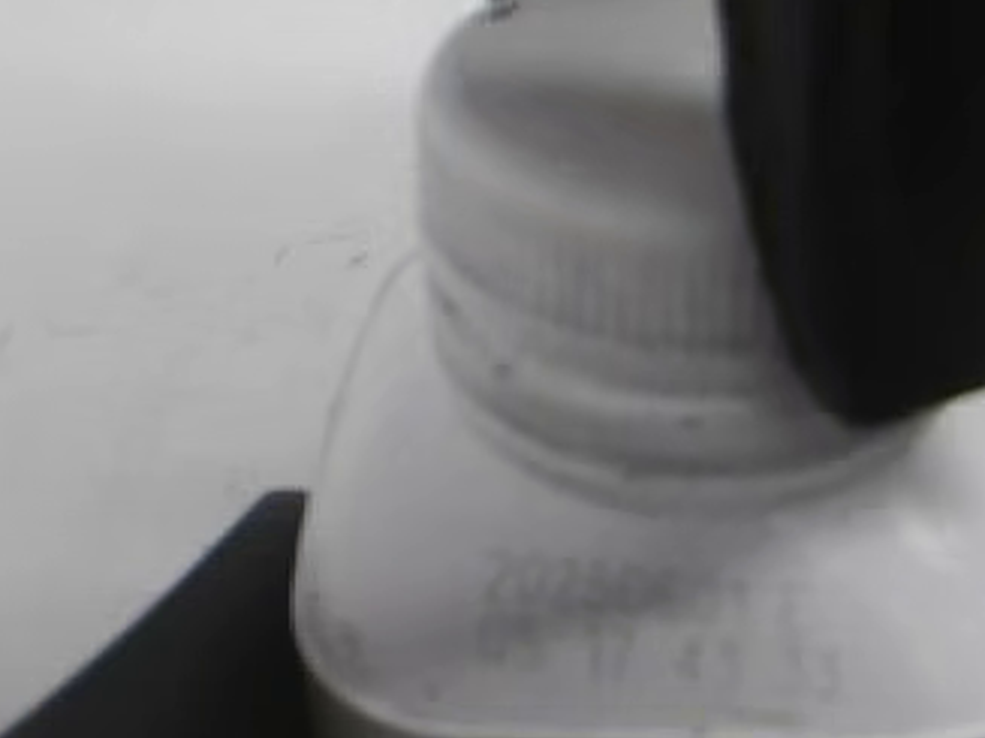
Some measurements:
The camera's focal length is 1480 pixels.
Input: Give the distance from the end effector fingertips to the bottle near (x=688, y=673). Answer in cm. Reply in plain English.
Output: The distance separating the bottle near (x=688, y=673) from the fingertips is 2.6 cm.
